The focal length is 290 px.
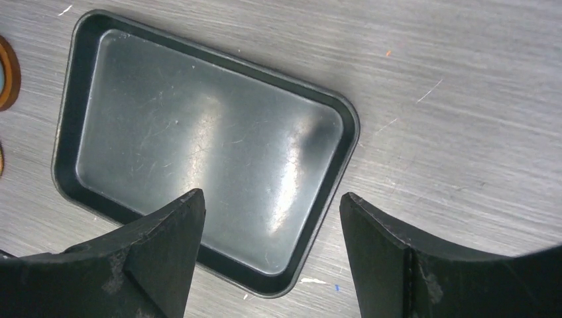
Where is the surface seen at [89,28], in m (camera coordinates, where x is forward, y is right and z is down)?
(0.336, -0.222, -0.159)

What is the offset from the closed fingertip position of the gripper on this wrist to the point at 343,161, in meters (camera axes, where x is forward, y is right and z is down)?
(0.149, 0.072, -0.019)

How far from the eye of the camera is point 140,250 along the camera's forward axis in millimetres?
80

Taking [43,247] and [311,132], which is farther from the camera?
[43,247]

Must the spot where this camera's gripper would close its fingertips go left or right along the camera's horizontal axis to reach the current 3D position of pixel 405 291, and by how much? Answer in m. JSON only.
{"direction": "right", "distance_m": 0.037}

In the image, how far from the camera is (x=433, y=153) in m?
0.284

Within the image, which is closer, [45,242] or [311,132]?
[311,132]

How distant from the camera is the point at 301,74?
0.301 meters

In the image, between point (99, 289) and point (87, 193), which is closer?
point (99, 289)

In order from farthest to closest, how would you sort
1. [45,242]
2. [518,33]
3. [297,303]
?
[45,242] → [297,303] → [518,33]

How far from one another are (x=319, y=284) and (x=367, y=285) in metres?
0.248

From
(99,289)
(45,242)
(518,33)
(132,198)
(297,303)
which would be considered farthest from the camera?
(45,242)

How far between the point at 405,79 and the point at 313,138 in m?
0.107

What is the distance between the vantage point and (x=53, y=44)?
36.5cm

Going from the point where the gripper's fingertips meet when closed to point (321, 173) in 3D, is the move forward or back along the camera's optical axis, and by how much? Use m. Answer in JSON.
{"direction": "forward", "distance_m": 0.163}

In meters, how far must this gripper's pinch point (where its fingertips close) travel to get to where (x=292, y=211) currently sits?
0.183

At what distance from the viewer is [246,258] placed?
1.150 ft

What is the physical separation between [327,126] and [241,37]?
0.437 feet

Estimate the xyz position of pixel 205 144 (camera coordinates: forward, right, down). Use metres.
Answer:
(0.338, -0.085, -0.021)

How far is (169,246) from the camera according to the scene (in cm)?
10.1

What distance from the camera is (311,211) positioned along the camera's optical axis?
0.322 meters

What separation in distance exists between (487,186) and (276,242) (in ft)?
0.745

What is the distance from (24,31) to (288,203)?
0.410m

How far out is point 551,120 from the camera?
25.7 cm

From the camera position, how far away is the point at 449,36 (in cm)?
26.5

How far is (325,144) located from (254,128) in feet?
0.266

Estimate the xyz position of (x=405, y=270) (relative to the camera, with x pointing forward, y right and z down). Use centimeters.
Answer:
(7.5, 3.4, 2.8)
